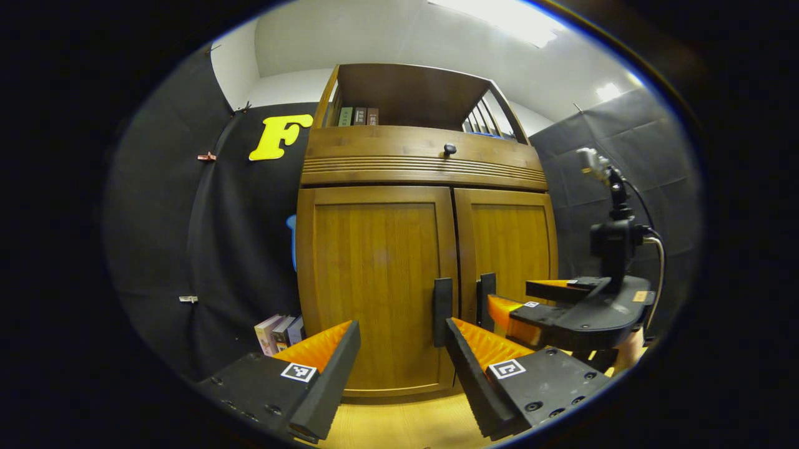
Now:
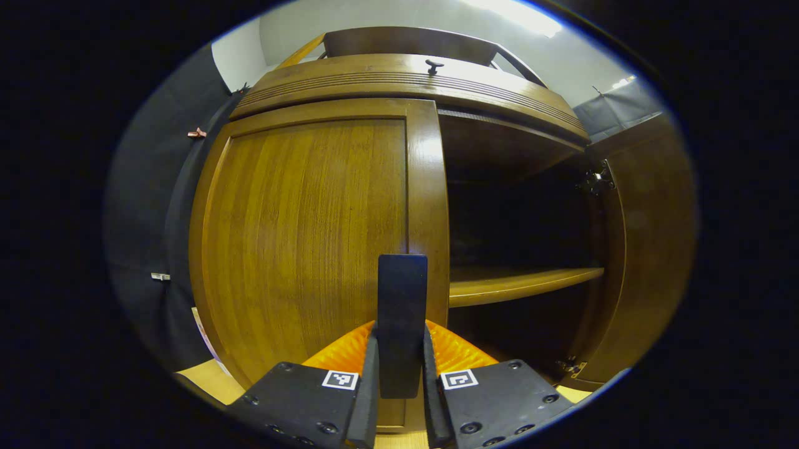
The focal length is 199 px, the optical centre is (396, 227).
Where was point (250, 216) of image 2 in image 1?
[354, 262]
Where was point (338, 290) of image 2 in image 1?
[408, 294]
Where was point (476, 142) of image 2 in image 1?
hidden
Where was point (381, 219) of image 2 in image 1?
[427, 261]
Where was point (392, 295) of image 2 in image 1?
[437, 294]
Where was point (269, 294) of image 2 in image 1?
[370, 302]
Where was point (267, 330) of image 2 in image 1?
[366, 322]
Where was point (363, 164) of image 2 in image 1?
[416, 234]
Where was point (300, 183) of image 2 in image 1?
[384, 244]
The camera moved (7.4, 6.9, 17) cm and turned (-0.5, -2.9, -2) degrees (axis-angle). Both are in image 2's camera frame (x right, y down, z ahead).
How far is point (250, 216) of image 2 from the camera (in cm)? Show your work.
Same point in image 1: (354, 262)
Lens distortion: too large to triangulate
Depth by eye ≈ 14.1 cm
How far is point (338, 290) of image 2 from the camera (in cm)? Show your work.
Same point in image 1: (408, 294)
Lens distortion: too large to triangulate
Depth by eye ≈ 13.8 cm
